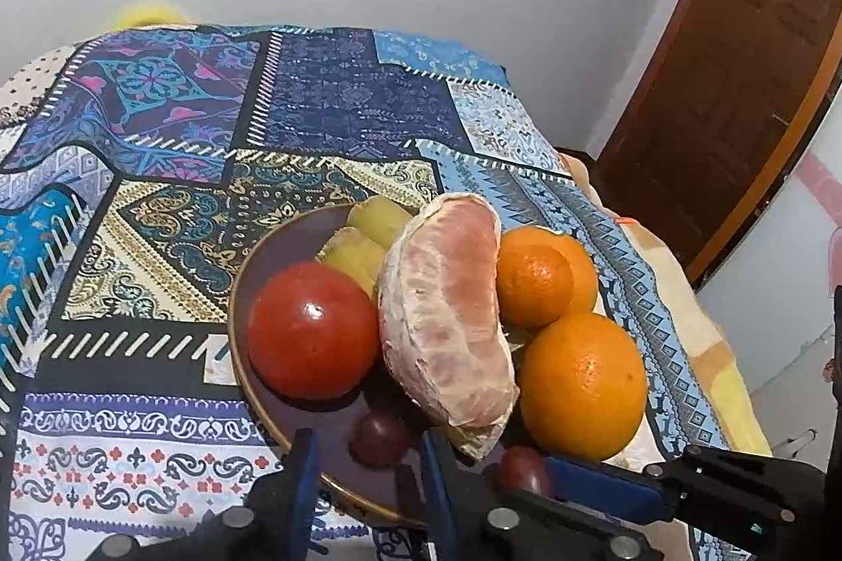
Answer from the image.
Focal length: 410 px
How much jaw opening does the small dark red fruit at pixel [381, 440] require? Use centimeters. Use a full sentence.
The small dark red fruit at pixel [381, 440] is roughly 2.1 cm across.
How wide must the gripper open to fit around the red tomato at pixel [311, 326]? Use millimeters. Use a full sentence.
The red tomato at pixel [311, 326] is roughly 46 mm across.
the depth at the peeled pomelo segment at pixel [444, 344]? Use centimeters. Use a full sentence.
The depth of the peeled pomelo segment at pixel [444, 344] is 13.0 cm.
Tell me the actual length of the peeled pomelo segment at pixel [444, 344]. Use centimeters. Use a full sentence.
The real-world length of the peeled pomelo segment at pixel [444, 344] comes to approximately 9.9 cm.
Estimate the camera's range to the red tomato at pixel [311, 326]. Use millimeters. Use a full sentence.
Looking through the camera, the red tomato at pixel [311, 326] is about 135 mm away.
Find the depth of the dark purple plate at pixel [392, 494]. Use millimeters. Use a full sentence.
Seen from the camera, the dark purple plate at pixel [392, 494] lies at a depth of 134 mm.
